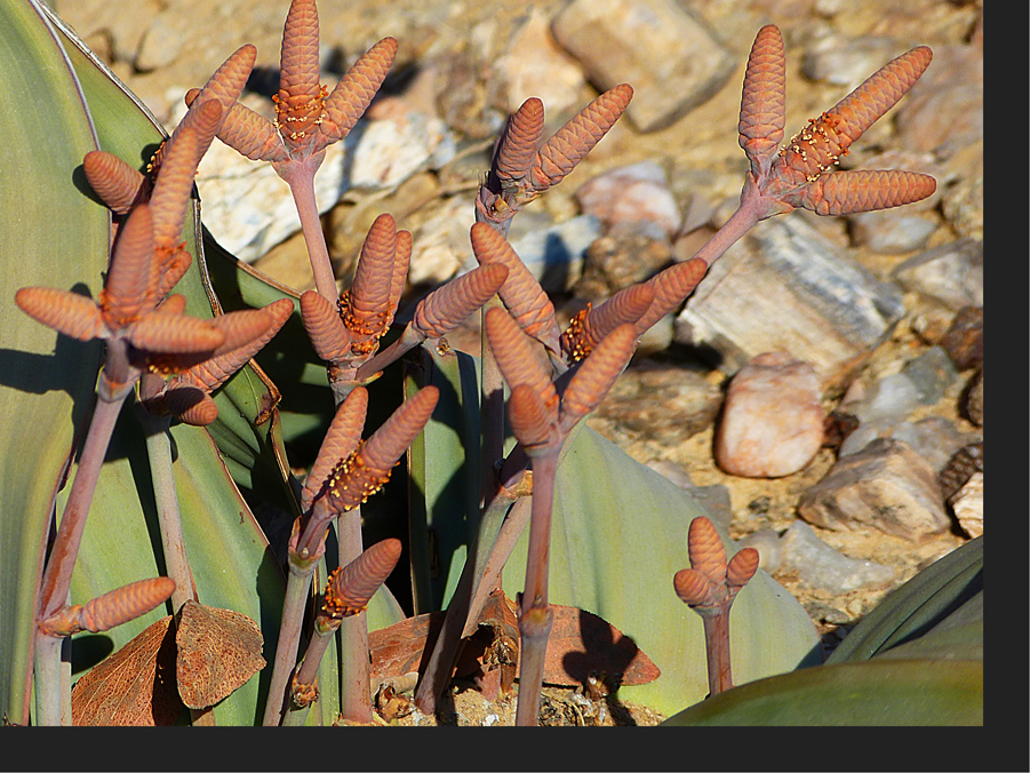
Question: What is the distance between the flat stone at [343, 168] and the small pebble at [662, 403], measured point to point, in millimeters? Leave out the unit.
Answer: 149

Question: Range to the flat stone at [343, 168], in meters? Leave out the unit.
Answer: 0.551

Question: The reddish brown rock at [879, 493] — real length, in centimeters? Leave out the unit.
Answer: 3.8

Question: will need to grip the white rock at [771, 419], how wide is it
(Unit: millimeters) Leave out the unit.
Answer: 31

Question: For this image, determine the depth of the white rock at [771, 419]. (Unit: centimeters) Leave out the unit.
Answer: 45.7

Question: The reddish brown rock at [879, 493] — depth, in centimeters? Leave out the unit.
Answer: 42.6

